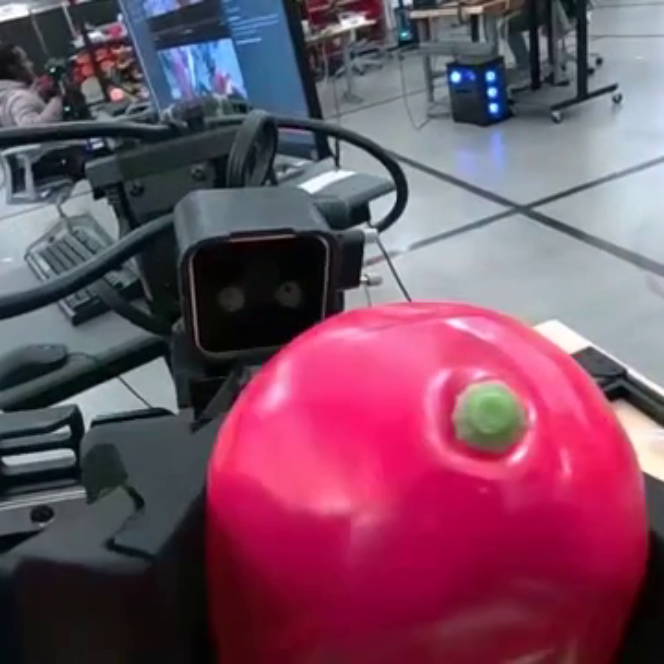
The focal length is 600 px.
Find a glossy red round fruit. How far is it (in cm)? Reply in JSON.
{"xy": [428, 528], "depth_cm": 5.9}
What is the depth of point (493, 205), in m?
3.199
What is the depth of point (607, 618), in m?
0.063
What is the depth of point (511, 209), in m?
3.103
